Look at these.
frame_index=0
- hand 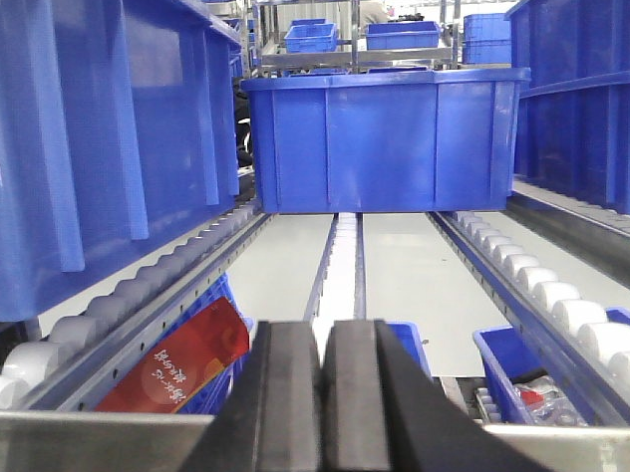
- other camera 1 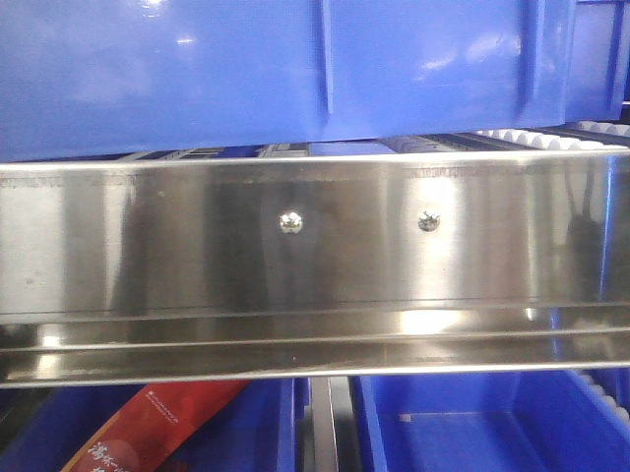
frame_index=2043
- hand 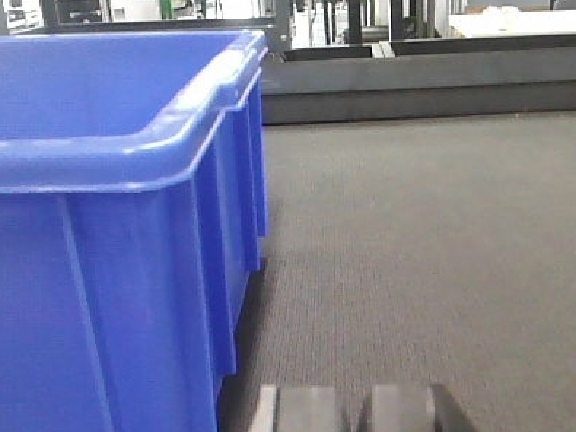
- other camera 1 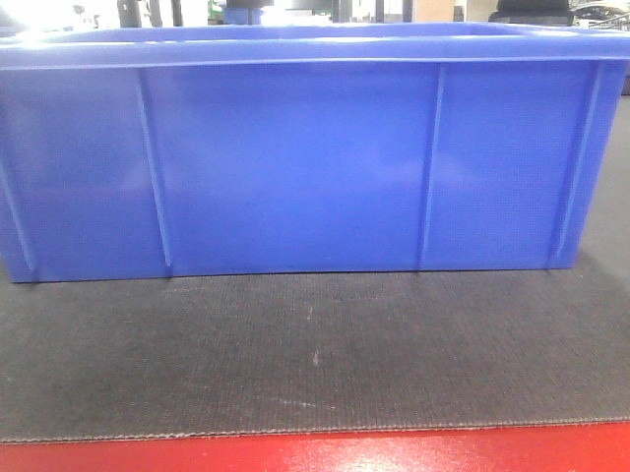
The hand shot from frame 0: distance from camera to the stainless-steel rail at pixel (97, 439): 0.189 m
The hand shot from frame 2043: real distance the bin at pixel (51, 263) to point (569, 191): 0.540 m
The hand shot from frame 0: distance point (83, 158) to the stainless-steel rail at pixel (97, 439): 0.167 m
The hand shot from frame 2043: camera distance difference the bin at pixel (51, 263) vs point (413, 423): 0.166 m
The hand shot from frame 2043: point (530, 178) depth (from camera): 0.718 m
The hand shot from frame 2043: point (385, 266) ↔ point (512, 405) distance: 0.193 m
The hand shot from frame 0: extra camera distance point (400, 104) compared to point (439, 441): 0.537 m
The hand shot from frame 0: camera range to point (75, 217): 0.268 m
